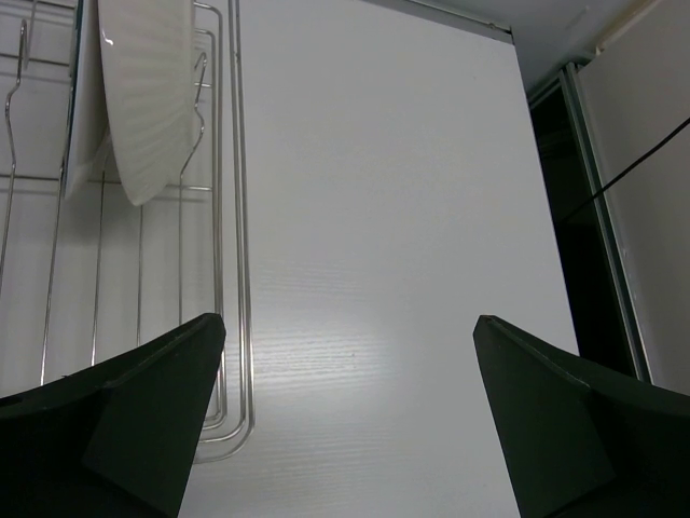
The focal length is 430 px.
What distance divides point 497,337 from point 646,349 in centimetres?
64.9

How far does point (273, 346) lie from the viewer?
0.38 m

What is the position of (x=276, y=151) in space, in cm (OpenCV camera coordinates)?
(-7.8, -11.5, 43.3)

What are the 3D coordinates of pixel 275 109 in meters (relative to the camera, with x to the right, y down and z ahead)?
(-0.082, -0.163, 0.446)

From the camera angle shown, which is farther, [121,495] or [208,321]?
[208,321]

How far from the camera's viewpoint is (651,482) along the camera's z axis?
6.2 cm

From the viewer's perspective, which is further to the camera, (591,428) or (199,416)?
(199,416)

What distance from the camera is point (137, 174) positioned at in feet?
0.85

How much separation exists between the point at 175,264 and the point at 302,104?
0.728ft

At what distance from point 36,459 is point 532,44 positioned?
86.0 cm

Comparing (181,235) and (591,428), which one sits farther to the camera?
(181,235)

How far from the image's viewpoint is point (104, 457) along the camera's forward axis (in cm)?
8.0

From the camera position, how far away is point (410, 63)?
0.54 metres

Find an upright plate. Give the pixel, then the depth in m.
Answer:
[146,97], 0.230 m

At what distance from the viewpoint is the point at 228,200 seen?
0.40 meters

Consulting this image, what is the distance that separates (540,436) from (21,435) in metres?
0.10

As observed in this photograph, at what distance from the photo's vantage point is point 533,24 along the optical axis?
2.252 feet

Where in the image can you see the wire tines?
(201, 108)

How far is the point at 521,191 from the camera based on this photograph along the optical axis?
54.6 cm
